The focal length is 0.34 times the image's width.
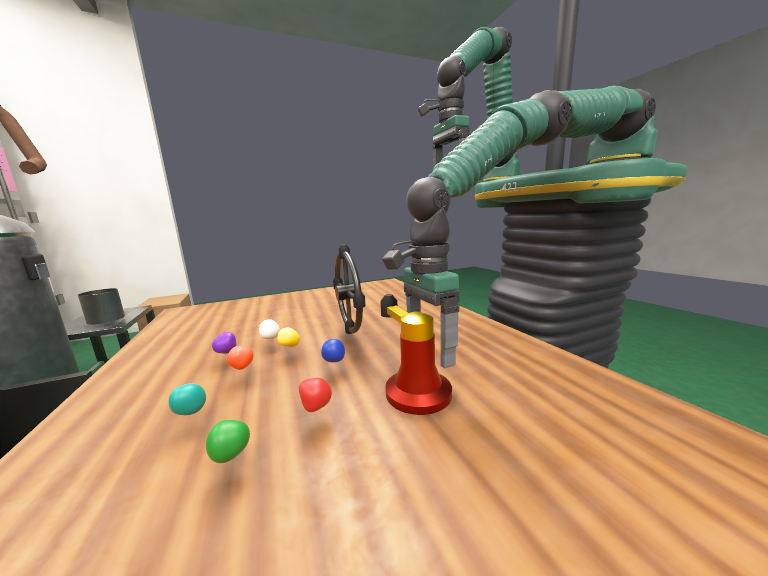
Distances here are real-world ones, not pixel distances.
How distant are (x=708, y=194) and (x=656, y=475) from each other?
6316mm

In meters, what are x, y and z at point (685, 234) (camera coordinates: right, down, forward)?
(4.870, -0.864, 4.674)

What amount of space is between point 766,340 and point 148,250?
5.97 metres

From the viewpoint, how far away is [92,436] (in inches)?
18.02

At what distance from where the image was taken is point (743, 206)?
13.374ft

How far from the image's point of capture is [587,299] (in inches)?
34.24

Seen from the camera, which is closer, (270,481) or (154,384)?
(270,481)

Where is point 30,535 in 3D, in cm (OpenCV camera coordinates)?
(-38.2, 26.7, 31.3)

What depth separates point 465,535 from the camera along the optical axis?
293mm

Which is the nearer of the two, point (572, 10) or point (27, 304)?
point (572, 10)

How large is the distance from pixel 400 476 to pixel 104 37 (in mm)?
4446

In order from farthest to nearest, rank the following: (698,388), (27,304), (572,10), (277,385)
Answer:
1. (698,388)
2. (27,304)
3. (572,10)
4. (277,385)

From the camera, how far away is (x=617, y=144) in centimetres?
70.7

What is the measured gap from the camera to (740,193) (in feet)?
13.40

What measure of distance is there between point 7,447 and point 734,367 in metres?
4.19

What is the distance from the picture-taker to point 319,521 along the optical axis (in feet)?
1.03

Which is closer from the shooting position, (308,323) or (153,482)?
(153,482)

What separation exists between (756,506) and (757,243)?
6098 mm

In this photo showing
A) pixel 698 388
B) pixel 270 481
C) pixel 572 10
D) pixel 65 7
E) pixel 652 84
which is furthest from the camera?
pixel 652 84

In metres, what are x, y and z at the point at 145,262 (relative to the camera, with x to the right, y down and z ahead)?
(-2.665, -0.285, 3.233)

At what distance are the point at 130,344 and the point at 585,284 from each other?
130.7cm

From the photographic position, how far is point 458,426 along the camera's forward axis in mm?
443

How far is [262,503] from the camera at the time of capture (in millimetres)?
336
